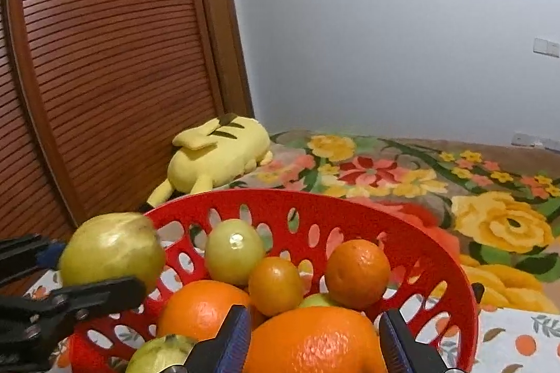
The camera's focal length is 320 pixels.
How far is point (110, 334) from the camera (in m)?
0.182
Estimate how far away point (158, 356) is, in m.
0.129
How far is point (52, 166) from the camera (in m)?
0.599
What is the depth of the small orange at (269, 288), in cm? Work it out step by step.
Real size ≈ 3.4 cm
Edge pixels: (251, 300), (298, 271)
Size in the image = sqrt((298 - 251)^2 + (300 - 271)^2) = 55 px
Depth = focal length * real size / size in the image = 320 * 3.4 / 55 = 19.8 cm
